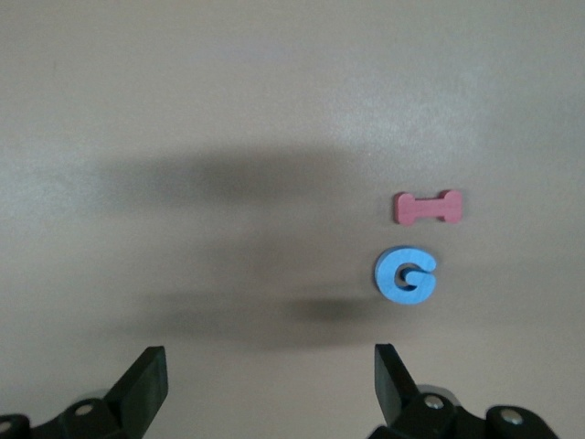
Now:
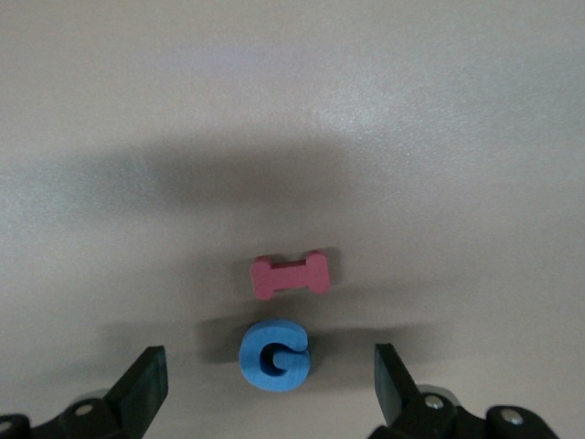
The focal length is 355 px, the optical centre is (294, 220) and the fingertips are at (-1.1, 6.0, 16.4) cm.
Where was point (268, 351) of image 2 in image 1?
[402, 269]
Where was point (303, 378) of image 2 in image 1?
[429, 293]
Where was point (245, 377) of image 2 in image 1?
[381, 290]
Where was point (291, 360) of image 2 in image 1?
[420, 278]
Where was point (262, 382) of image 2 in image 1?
[395, 295]
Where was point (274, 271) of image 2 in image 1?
[417, 202]
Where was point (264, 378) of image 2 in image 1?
[397, 292]
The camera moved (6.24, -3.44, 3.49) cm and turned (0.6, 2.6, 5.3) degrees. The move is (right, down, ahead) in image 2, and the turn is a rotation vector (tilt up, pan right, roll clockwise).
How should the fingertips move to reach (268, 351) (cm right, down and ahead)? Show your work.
In image 1: (402, 269)
Lens distortion: small
Without the rotation = (402, 269) rotated by (-0.6, -2.6, -5.3) degrees = (389, 263)
Parallax in x = 389 - 268 = 121 px
Pixels from centre = 389 - 294 = 95 px
Depth = (focal length · move right - pixels from centre · move ahead) / parallax = (355 · 6.24 - 95 · 3.49) / 121 = (2215.2 - 331.55) / 121 = 1883.65 / 121 = 15.6 cm
Right of the camera = (x - centre x) · depth / focal length = (268 - 294) · 15.6 / 355 = -1.1 cm
Down from the camera = (y - centre y) · depth / focal length = (351 - 220) · 15.6 / 355 = 5.8 cm
Offset = (right, down, depth) - fingertips = (-1.1, 5.8, 15.6) - (-1.1, 6.0, 16.4) = (0.0, -0.2, -0.8) cm
Between the fingers? yes
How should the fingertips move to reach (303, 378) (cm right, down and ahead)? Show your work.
In image 1: (429, 293)
Lens distortion: small
Without the rotation = (429, 293) rotated by (-0.6, -2.6, -5.3) degrees = (417, 284)
Parallax in x = 417 - 303 = 114 px
Pixels from centre = 417 - 294 = 123 px
Depth = (focal length · move right - pixels from centre · move ahead) / parallax = (355 · 6.24 - 123 · 3.49) / 114 = (2215.2 - 429.27) / 114 = 1785.93 / 114 = 15.7 cm
Right of the camera = (x - centre x) · depth / focal length = (303 - 294) · 15.7 / 355 = 0.4 cm
Down from the camera = (y - centre y) · depth / focal length = (378 - 220) · 15.7 / 355 = 7.0 cm
Offset = (right, down, depth) - fingertips = (0.4, 7.0, 15.7) - (-1.1, 6.0, 16.4) = (1.5, 1.0, -0.7) cm
Between the fingers? yes
